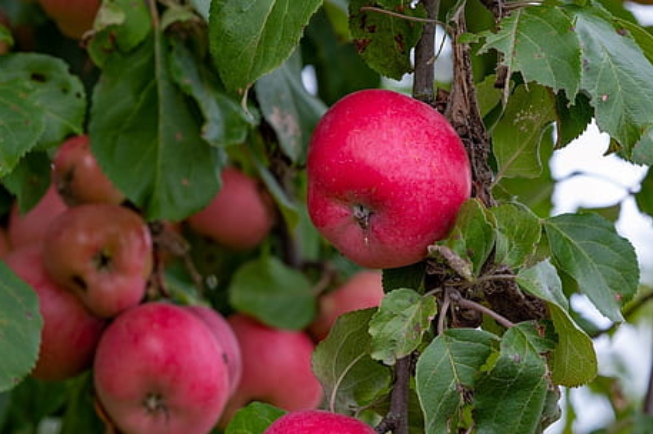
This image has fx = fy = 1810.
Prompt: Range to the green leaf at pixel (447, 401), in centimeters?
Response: It's 67.1 cm away.

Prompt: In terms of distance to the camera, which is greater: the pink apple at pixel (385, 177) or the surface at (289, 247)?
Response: the surface at (289, 247)

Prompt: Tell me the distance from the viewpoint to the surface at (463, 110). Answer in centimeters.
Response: 72.9 cm.

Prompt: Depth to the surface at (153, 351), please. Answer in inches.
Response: Depth: 37.0 in.

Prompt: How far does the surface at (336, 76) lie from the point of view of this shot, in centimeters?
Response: About 107.3 cm.

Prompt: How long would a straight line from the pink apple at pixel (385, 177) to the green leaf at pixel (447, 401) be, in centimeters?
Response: Around 9.2 cm.

